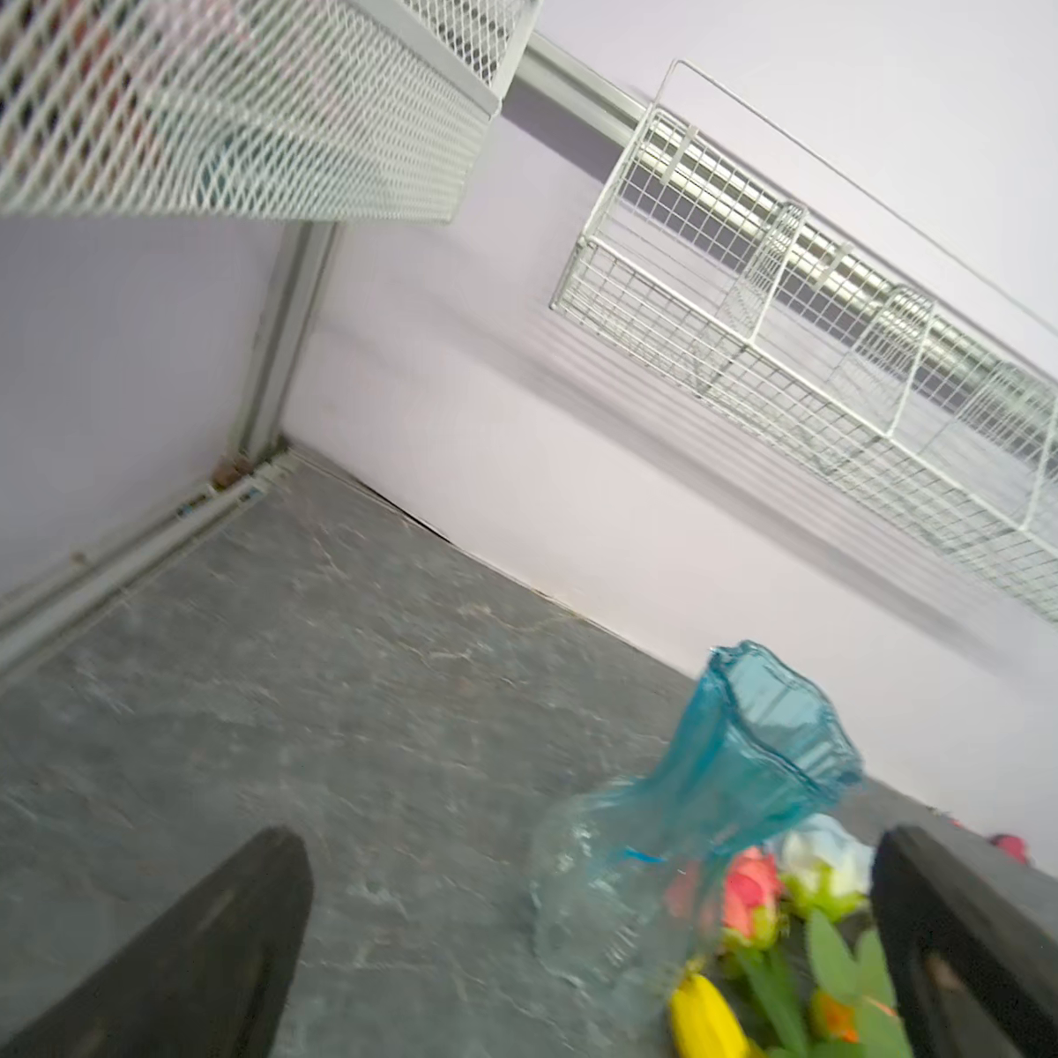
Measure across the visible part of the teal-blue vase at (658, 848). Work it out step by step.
True size ≈ 20.3 cm
Edges: (554, 972), (804, 678)
Size in the image = sqrt((804 - 554)^2 + (972 - 678)^2) = 386 px
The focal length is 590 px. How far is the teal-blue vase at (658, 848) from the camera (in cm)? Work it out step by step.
Distance from the camera = focal length * true size / size in the image = 590 * 20.3 / 386 = 31.0 cm
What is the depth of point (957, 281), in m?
0.50
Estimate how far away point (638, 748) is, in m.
0.51
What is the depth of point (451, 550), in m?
0.59
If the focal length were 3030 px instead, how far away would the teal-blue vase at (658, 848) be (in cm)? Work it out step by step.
Distance from the camera = focal length * true size / size in the image = 3030 * 20.3 / 386 = 159.3 cm
